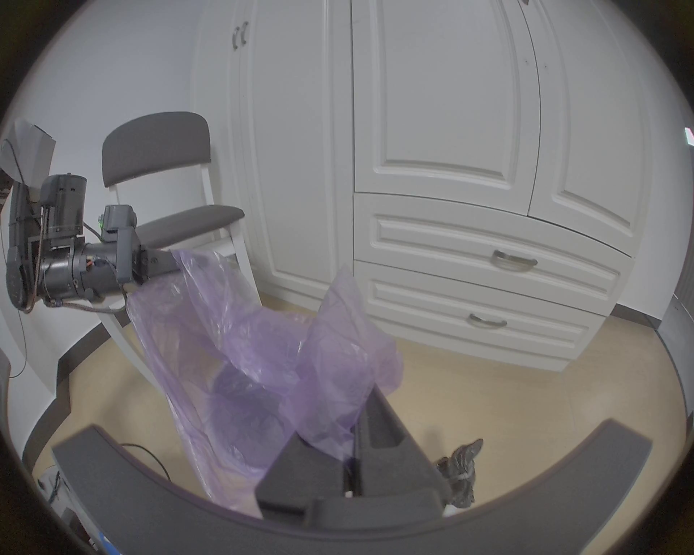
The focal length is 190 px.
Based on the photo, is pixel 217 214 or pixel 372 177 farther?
pixel 372 177

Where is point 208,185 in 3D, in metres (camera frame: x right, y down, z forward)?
(-0.495, -0.330, 0.531)

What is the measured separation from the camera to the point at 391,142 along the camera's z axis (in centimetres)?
34.3

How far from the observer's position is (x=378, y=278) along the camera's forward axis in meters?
0.523

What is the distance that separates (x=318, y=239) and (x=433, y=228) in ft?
1.052

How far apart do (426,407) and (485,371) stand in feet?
0.776

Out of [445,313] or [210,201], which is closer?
[445,313]

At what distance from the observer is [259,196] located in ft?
1.852

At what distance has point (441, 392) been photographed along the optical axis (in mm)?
432

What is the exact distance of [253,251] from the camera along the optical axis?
2.354 feet

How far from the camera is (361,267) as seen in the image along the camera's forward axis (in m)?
0.532

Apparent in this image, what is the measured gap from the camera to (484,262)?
374 mm

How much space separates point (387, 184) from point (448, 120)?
7.44 inches

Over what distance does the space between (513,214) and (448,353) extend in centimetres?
44.4

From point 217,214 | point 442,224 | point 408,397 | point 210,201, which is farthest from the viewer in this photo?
point 210,201

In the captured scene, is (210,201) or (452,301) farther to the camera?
(210,201)

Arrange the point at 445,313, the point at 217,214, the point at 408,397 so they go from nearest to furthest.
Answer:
1. the point at 217,214
2. the point at 408,397
3. the point at 445,313

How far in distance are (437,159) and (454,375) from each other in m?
0.566

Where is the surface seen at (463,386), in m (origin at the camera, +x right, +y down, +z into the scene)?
(0.333, 0.308, 0.436)

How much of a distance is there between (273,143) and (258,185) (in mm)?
149

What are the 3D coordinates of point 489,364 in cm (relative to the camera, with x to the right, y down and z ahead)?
(45.9, 27.6, 48.0)

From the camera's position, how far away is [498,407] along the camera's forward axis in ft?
1.174

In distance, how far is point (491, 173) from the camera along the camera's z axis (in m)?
0.288
